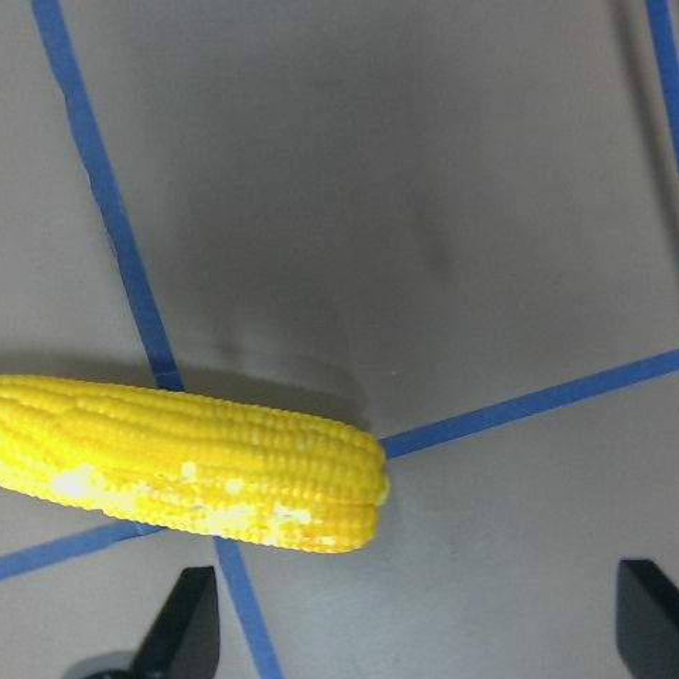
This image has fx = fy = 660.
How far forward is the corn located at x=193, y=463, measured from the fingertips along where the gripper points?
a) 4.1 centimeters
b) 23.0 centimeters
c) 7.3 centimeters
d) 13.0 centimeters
c
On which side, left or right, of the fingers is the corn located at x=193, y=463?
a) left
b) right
a
